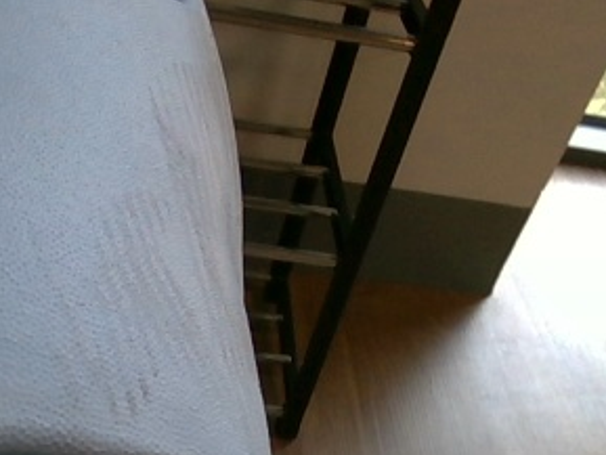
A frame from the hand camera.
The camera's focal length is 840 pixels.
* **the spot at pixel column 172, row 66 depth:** 11.1 cm
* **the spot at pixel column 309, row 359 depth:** 70.6 cm
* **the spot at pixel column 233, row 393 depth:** 8.7 cm
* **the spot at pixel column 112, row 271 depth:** 7.8 cm
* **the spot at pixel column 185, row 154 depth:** 10.2 cm
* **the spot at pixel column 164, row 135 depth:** 9.9 cm
